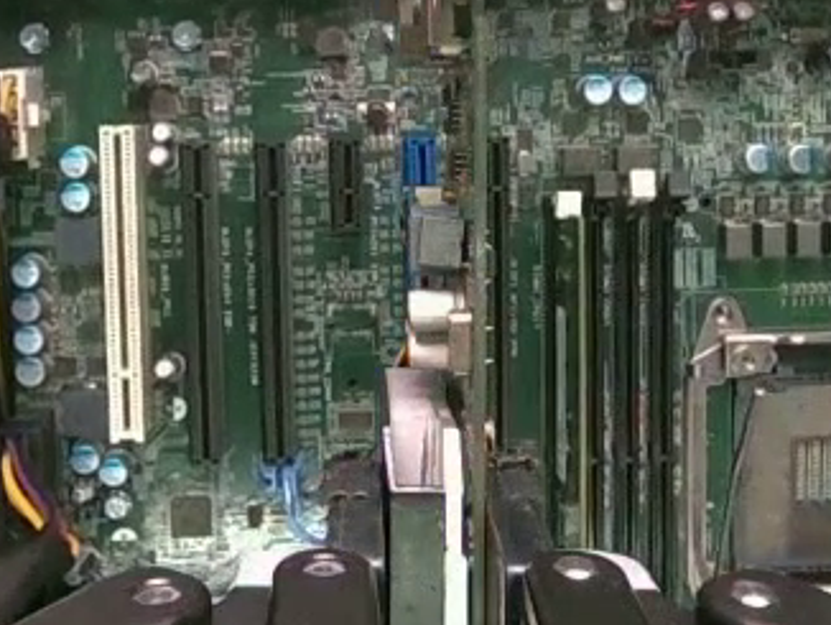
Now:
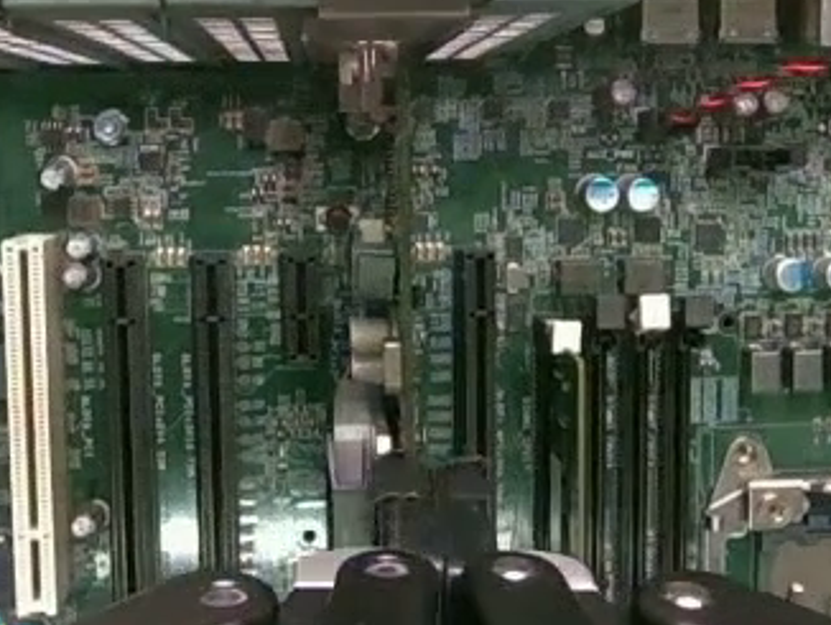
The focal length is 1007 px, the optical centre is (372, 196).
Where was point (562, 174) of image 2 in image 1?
[564, 76]
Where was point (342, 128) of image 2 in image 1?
[381, 36]
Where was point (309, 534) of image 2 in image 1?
[352, 381]
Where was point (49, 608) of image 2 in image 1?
[138, 436]
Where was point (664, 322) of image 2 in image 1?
[650, 192]
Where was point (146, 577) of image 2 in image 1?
[218, 420]
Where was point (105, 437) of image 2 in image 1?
[182, 297]
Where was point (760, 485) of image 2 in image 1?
[735, 339]
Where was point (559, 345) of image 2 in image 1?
[563, 211]
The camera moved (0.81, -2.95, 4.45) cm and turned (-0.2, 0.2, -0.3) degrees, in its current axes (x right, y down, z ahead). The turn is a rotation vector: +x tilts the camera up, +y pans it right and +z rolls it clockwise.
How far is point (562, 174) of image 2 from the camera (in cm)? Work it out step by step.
In image 1: (564, 76)
Lens distortion: small
Without the rotation = (564, 76) rotated by (0.2, -0.2, 0.3) degrees = (561, 74)
Shift in y = 74 - 174 = -100 px
Pixels from centre = 74 - 196 = -122 px
Depth = (focal length * move down - pixels from centre * move ahead) / shift = (1007 * (-2.95) - (-122) * 4.45) / (-100) = (-2970.65 - (-542.9)) / (-100) = -2427.75 / (-100) = 24.3 cm
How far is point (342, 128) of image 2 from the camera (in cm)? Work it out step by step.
In image 1: (381, 36)
Lens distortion: small
Without the rotation = (381, 36) rotated by (0.2, -0.2, 0.3) degrees = (378, 32)
Shift in y = 32 - 128 = -96 px
Pixels from centre = 32 - 196 = -164 px
Depth = (focal length * move down - pixels from centre * move ahead) / shift = (1007 * (-2.95) - (-164) * 4.45) / (-96) = (-2970.65 - (-729.8)) / (-96) = -2240.85 / (-96) = 23.3 cm
